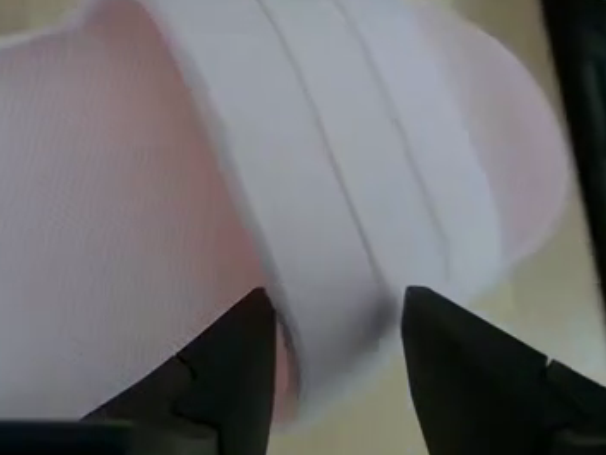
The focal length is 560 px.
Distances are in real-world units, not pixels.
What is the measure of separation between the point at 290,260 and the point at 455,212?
0.05 metres

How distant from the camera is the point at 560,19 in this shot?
22.1cm

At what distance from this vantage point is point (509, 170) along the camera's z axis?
168mm

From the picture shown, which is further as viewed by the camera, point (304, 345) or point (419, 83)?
point (419, 83)

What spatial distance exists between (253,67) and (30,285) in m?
0.07

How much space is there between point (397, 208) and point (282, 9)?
0.05 metres

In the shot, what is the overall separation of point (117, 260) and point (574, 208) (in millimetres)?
181

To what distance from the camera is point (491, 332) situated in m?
0.08

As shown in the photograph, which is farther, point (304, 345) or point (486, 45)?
point (486, 45)

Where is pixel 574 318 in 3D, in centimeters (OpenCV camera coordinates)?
(10.5, 3.5, 22.1)

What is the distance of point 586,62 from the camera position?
0.726ft

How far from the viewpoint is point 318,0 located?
0.12m

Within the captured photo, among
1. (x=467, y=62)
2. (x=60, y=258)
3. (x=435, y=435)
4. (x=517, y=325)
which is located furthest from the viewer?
(x=517, y=325)

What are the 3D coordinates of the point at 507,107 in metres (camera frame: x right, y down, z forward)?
(0.061, -0.036, 0.168)

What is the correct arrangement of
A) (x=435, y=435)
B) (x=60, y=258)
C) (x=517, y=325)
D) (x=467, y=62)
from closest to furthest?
1. (x=435, y=435)
2. (x=60, y=258)
3. (x=467, y=62)
4. (x=517, y=325)

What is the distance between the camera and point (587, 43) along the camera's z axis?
219 millimetres

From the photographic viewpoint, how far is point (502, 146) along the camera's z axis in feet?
0.55

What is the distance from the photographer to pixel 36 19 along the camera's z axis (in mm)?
138

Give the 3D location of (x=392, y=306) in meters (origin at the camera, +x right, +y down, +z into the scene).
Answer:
(0.017, 0.015, 0.111)

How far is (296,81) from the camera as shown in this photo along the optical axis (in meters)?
0.11

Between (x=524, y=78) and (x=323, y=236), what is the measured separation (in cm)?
10.3

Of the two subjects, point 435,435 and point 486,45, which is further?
point 486,45

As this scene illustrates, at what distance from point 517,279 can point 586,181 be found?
0.06 meters
